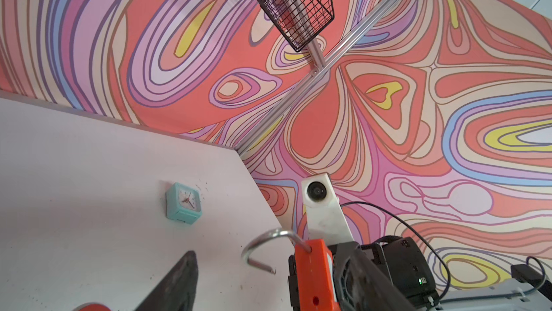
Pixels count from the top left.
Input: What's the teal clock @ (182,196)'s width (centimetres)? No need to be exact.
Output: ~7 cm
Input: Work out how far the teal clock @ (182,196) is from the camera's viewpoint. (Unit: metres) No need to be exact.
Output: ~0.43 m
